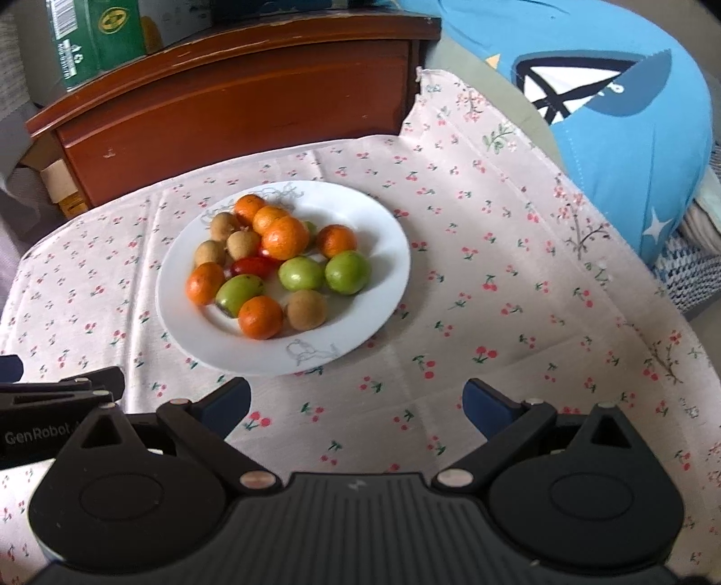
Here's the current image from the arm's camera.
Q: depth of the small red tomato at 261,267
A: I'd estimate 242 millimeters.
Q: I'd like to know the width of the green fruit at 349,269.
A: It's about 31 millimeters across.
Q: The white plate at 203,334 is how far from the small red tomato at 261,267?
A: Around 66 millimeters, point to point.
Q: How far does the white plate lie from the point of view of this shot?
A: The depth is 215 millimeters.
